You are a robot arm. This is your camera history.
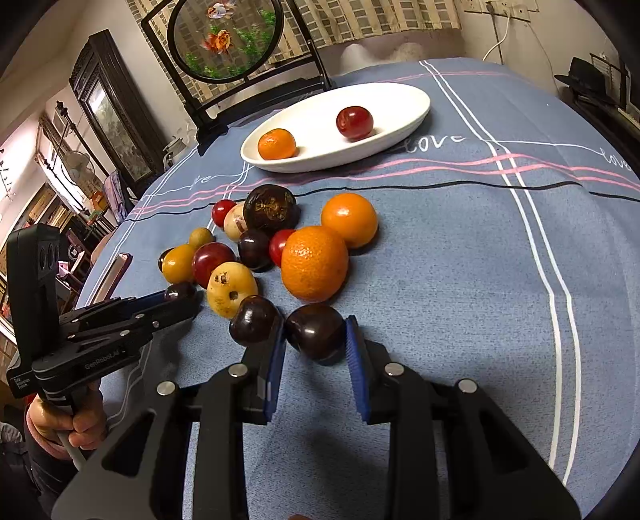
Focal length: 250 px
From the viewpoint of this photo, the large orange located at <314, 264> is 12.7 centimetres away.
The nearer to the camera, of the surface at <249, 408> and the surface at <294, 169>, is the surface at <249, 408>.
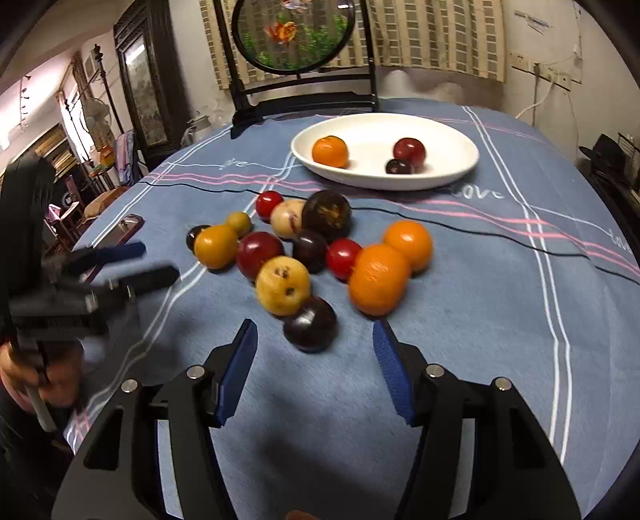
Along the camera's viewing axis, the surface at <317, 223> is 19.5 centimetres out.
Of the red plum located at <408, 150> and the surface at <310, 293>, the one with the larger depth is the red plum located at <408, 150>.
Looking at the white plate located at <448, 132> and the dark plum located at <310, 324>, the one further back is the white plate.
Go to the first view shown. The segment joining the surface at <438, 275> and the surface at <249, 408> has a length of 11.9 centimetres.
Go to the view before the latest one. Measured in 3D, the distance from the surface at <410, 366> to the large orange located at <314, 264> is 7.2 centimetres.
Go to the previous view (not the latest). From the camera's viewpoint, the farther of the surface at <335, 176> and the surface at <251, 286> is the surface at <335, 176>.
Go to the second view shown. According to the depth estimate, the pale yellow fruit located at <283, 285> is 15.1 centimetres from the camera.
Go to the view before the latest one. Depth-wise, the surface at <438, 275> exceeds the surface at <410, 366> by 2.3 centimetres.
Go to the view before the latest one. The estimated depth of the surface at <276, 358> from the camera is 9.0 centimetres.
